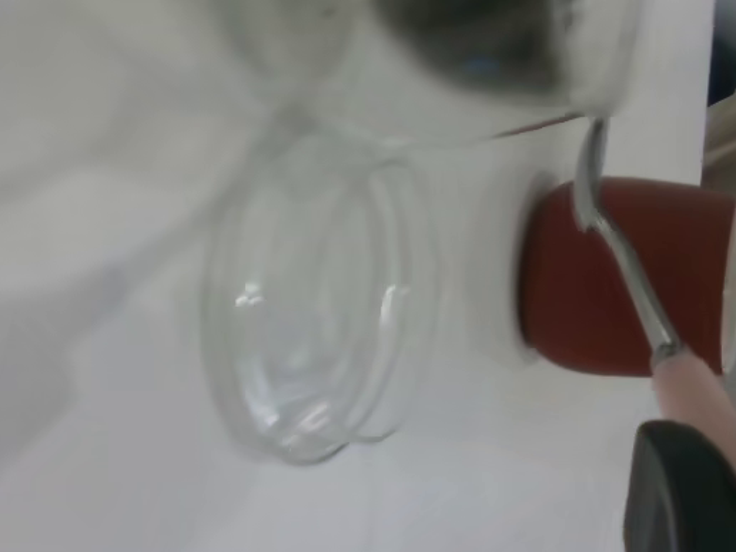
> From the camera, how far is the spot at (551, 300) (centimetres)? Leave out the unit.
37.7
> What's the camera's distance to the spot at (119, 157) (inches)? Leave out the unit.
6.8
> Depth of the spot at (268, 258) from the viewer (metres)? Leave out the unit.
0.218
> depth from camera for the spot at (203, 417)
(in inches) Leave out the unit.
8.0
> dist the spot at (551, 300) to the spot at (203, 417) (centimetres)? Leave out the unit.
21.2
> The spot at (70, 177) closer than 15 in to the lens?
Yes
